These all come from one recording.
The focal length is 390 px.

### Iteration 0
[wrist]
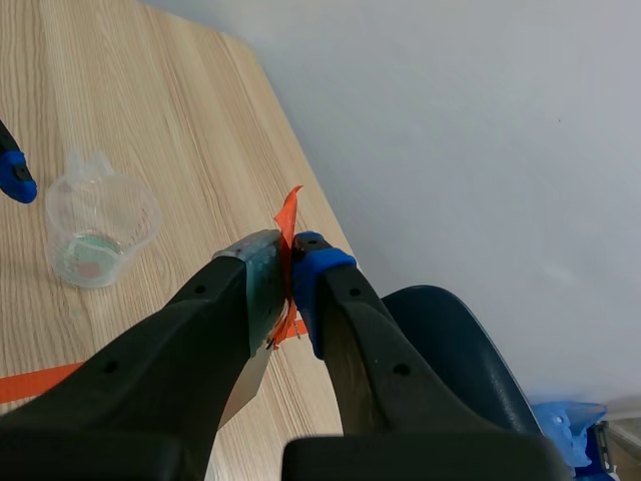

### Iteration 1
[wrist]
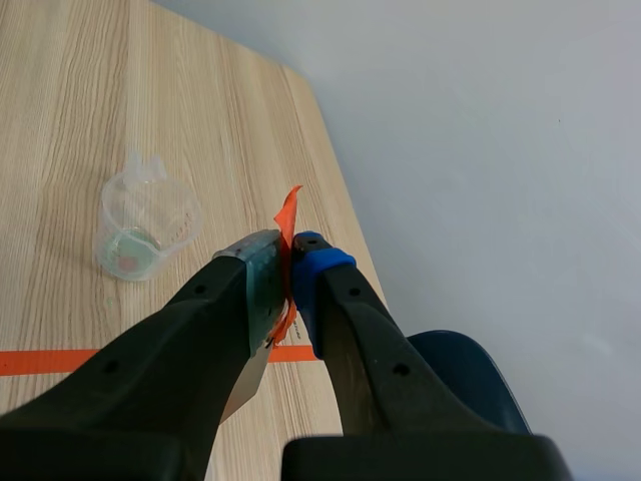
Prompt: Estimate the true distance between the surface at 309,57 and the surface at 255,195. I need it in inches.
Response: A straight line from the surface at 309,57 to the surface at 255,195 would be 17.8 inches long.

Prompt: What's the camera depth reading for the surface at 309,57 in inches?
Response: The camera sees the surface at 309,57 at a depth of 34.6 inches.

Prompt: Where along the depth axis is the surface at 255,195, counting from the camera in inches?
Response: The scene depth at the surface at 255,195 is 23.3 inches.

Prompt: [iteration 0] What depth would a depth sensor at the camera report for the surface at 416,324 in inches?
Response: The z-distance from the camera to the surface at 416,324 is 24.1 inches.

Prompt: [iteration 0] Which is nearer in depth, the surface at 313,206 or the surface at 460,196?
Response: Of the surface at 313,206 and the surface at 460,196, the shallower in depth is the surface at 313,206.

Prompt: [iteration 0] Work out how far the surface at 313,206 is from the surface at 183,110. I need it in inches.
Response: Measured in 3D, the distance from the surface at 313,206 to the surface at 183,110 is 10.1 inches.

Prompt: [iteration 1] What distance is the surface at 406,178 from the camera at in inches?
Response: Looking through the camera, the surface at 406,178 is about 39.1 inches away.

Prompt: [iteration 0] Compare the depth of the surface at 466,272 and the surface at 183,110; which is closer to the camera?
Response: Of the two, the surface at 466,272 and the surface at 183,110, the one nearest the camera is the surface at 183,110.

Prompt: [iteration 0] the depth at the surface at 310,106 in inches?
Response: Looking through the camera, the surface at 310,106 is about 36.8 inches away.

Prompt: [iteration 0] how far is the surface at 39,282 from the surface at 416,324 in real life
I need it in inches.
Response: The distance from the surface at 416,324 to the surface at 39,282 is 19.2 inches.

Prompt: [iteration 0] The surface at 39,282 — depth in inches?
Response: In camera coordinates, the surface at 39,282 has a depth of 14.0 inches.

